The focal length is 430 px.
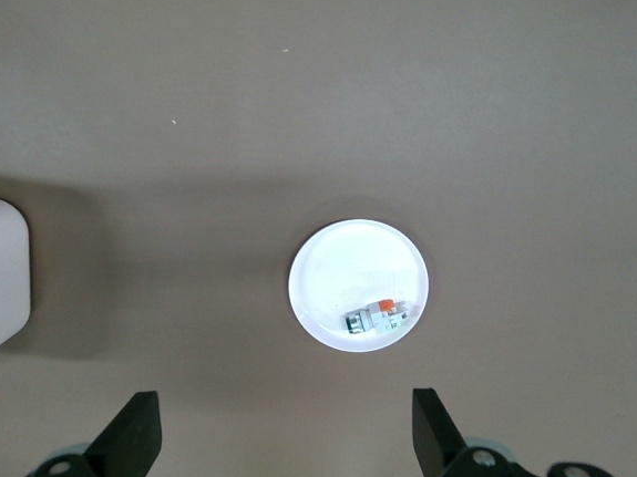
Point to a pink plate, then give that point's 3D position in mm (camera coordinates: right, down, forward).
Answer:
(340,265), at (30, 36, 577)

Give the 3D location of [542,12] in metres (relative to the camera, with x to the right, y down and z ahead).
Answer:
(0.268, -0.271, 0.513)

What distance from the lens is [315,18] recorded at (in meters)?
0.519

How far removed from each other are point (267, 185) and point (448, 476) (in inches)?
19.27

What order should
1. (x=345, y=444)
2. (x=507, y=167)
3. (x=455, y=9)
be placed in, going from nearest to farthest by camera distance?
(x=455, y=9) < (x=507, y=167) < (x=345, y=444)

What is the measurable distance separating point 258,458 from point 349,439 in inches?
5.60

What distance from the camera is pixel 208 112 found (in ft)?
1.785

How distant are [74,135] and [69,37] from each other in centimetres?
12.0

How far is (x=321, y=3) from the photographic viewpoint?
0.515 metres

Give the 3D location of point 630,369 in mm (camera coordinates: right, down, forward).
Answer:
(443, 185, 604)

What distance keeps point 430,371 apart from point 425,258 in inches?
6.58

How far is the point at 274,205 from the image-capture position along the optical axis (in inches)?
22.34

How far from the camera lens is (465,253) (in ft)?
1.886

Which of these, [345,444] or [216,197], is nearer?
[216,197]

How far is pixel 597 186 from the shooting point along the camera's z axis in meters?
0.553

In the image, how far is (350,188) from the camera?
1.840 feet

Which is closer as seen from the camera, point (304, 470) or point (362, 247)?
point (362, 247)

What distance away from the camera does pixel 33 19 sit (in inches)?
20.69
